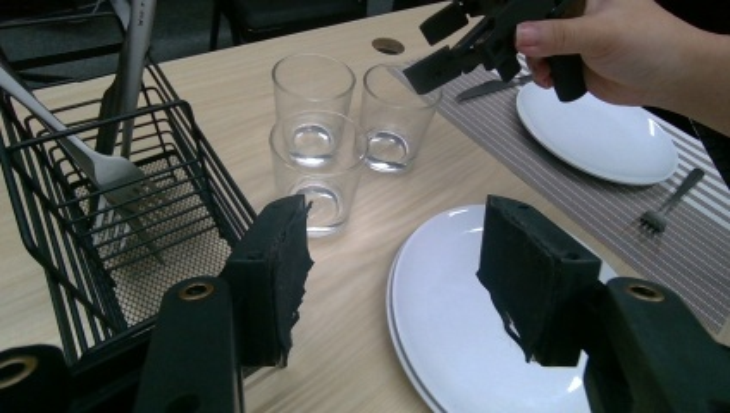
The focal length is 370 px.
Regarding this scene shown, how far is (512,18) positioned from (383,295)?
21.9 cm

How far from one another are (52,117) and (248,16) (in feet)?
2.960

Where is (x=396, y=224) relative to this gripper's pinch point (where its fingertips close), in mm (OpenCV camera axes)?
(21, 11, 233)

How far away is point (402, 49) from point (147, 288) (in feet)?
1.531

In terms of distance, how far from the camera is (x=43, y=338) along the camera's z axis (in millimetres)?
243

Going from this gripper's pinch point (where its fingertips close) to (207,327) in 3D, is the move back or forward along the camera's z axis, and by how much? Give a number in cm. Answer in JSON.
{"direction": "back", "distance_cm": 5.3}

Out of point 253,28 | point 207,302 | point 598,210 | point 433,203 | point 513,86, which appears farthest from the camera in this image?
point 253,28

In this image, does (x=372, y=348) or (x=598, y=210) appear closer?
(x=372, y=348)

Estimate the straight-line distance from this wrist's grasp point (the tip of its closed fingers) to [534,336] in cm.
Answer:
4.8

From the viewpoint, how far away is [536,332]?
7.7 cm

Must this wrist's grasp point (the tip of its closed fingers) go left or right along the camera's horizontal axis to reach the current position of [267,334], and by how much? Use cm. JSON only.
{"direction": "left", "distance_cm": 3.0}

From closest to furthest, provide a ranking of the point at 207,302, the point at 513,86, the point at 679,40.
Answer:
the point at 207,302, the point at 679,40, the point at 513,86

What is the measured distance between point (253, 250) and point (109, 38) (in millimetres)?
1932

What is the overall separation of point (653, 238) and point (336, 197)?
33.8cm

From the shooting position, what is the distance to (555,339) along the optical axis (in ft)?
0.248

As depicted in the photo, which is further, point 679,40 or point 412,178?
point 412,178

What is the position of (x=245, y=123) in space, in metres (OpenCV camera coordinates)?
(-0.127, -0.089, 0.403)

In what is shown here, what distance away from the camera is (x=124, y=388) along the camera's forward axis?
2.32 inches

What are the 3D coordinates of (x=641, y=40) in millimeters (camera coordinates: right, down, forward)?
(178, -105, 236)

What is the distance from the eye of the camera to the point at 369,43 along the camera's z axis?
0.554 m

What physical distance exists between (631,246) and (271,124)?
15.46 inches

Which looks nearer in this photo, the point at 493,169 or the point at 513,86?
the point at 493,169

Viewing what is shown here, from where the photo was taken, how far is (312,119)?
30.3 cm

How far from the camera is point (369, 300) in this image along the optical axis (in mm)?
295

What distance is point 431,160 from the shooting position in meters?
0.408

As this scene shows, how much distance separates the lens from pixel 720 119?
260 millimetres

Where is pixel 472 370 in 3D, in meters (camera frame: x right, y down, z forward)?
(0.078, 0.117, 0.263)
